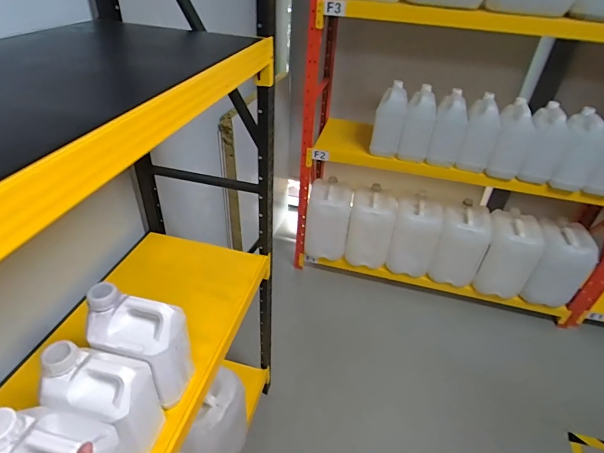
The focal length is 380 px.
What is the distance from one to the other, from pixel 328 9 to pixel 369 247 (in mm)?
1168

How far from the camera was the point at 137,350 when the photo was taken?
62.8cm

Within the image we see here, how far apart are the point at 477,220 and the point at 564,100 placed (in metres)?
0.643

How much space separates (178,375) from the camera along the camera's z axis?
70.5cm

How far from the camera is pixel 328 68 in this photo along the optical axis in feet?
6.230

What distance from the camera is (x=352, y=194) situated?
2061mm

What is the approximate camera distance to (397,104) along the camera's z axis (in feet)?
5.185

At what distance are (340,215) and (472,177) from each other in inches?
26.03

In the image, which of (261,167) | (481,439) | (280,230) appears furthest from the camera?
(280,230)

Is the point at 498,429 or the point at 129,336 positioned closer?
the point at 129,336

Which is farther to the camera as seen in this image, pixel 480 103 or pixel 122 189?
pixel 480 103

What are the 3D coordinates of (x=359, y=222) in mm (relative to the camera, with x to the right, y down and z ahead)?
(301, -19, 1982)

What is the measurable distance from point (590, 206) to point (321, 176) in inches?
52.77

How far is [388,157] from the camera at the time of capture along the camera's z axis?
5.658 ft

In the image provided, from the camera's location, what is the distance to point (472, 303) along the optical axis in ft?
6.831

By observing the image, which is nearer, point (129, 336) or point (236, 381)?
point (129, 336)

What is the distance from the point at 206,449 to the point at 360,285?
59.26 inches

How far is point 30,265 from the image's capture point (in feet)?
3.301

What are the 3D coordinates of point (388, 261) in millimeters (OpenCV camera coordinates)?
(487, 195, 2103)

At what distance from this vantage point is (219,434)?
97.5 centimetres

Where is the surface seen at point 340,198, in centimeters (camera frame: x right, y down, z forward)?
(20.6, -15.2, 202.9)

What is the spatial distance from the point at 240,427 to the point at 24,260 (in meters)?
0.743

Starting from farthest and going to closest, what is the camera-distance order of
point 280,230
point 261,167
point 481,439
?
point 280,230 > point 481,439 > point 261,167
